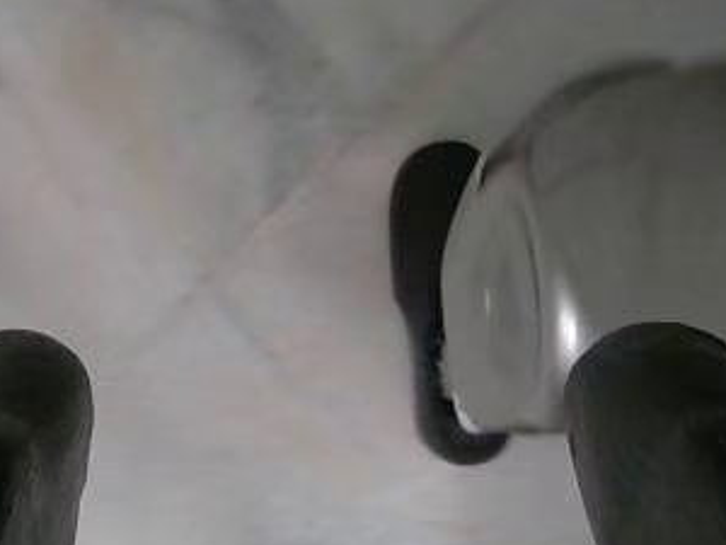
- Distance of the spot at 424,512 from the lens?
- approx. 60.3cm
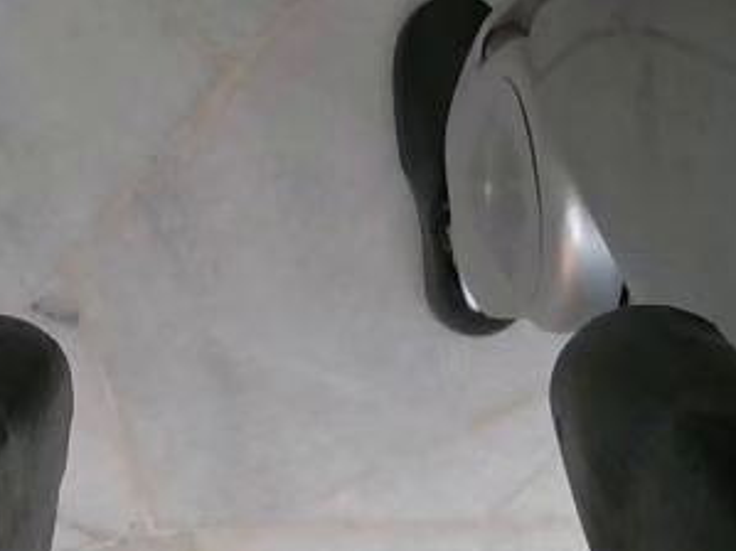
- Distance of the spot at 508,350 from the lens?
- approx. 60.4cm
